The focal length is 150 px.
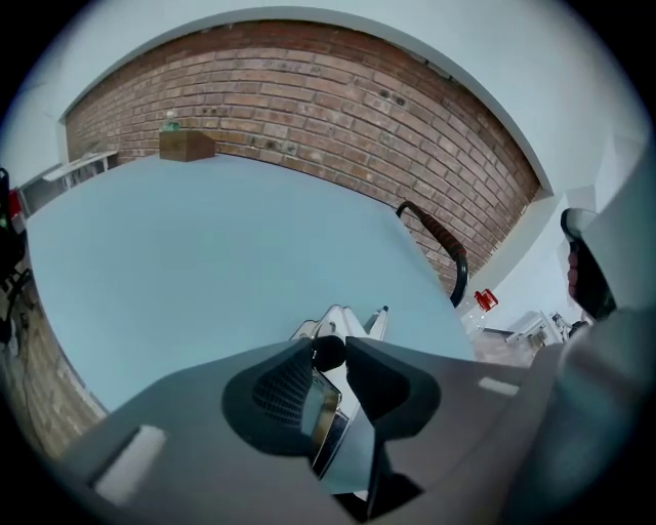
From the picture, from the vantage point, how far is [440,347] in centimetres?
16.8

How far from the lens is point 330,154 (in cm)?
57.4

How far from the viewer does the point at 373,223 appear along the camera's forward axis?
0.42m

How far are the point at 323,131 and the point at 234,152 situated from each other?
42.4cm

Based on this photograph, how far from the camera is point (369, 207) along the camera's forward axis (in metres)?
0.53

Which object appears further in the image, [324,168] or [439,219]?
[439,219]

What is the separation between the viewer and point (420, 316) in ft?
0.66

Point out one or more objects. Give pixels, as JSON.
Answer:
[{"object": "cardboard box", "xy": [187, 145]}, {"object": "black round knob", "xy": [328, 354]}]

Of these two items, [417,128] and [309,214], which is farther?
[417,128]

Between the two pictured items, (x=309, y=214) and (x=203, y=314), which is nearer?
(x=203, y=314)

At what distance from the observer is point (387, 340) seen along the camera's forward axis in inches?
6.14

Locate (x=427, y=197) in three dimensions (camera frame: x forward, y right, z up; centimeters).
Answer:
(63.9, 48.4, 31.1)

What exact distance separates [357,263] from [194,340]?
0.749 ft

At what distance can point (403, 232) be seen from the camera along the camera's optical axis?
45.5cm

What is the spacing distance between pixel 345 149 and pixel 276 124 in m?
0.32

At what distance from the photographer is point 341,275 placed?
0.700 feet

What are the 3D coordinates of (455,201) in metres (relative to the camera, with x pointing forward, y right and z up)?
(0.626, 0.652, 0.307)

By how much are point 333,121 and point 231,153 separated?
19.25 inches
